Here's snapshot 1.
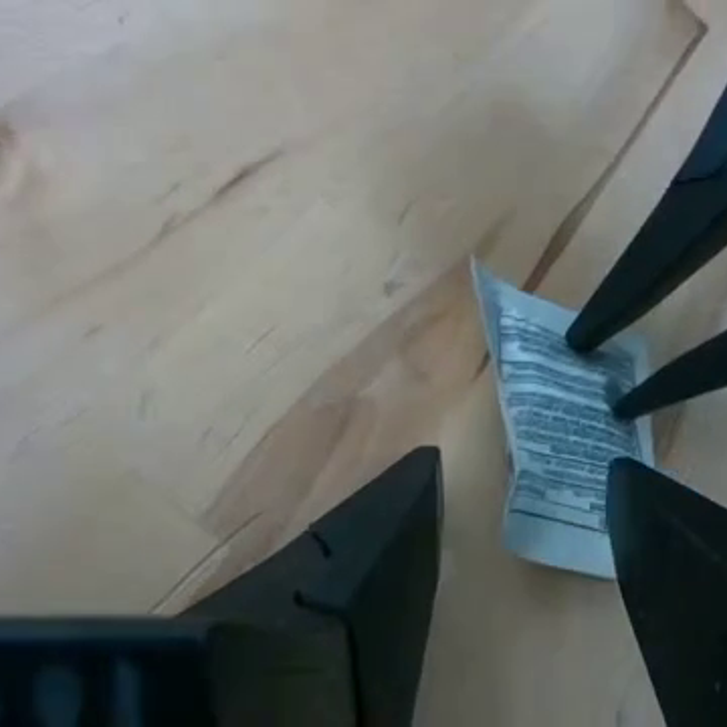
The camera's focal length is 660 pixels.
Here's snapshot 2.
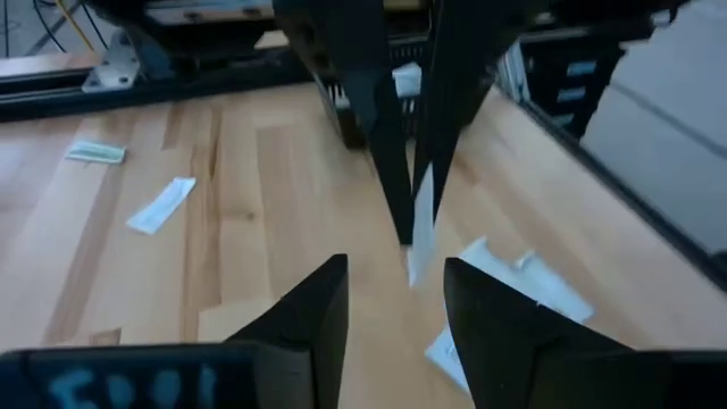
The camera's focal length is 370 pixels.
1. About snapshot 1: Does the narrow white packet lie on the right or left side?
right
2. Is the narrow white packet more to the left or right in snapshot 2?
left
